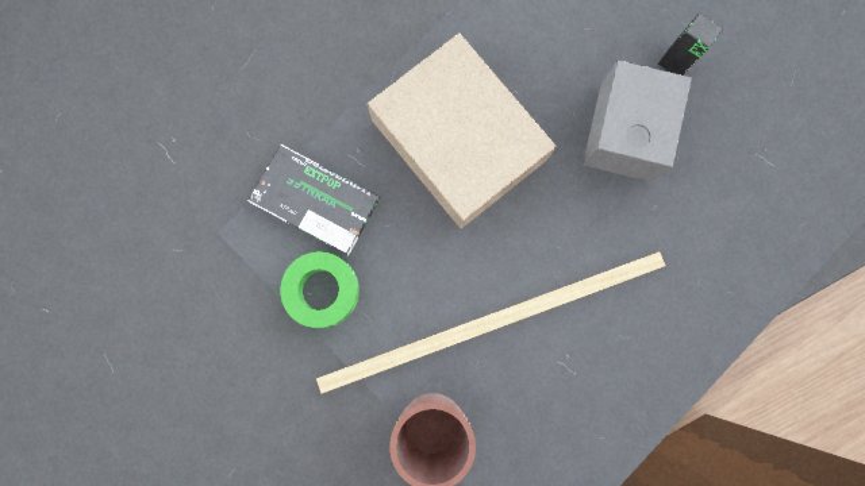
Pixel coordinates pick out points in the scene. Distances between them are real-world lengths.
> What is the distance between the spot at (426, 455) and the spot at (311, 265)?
Roughly 17.0 cm
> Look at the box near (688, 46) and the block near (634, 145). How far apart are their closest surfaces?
Roughly 2.1 cm
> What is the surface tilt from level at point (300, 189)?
Roughly 0°
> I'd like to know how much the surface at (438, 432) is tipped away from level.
Roughly 0°
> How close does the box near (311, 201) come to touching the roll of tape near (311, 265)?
Roughly 0.5 cm
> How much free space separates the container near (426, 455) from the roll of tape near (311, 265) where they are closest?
Roughly 8.2 cm
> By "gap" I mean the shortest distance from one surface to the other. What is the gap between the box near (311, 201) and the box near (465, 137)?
Roughly 3.5 cm
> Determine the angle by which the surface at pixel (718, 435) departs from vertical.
Roughly 0°
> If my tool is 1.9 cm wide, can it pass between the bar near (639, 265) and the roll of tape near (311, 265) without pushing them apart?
Yes
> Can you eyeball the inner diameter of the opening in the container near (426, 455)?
Roughly 4.7 cm
